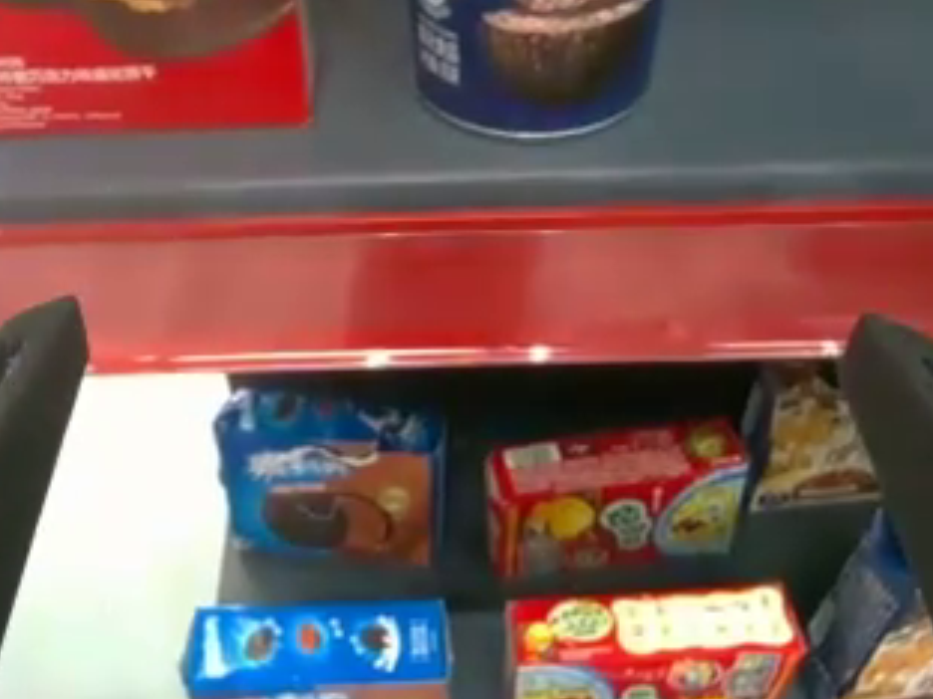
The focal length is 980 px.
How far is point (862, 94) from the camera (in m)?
0.247
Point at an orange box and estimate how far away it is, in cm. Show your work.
Location: (674, 655)
Endpoints: (509, 668), (801, 650)
Apparent size = √((801 − 509)² + (668 − 650)²) = 293 px
Real size ≈ 13.9 cm
Depth = focal length × real size ÷ apparent size = 980 × 13.9 ÷ 293 = 46.5 cm
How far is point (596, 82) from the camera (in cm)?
22.9
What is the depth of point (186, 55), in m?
0.229
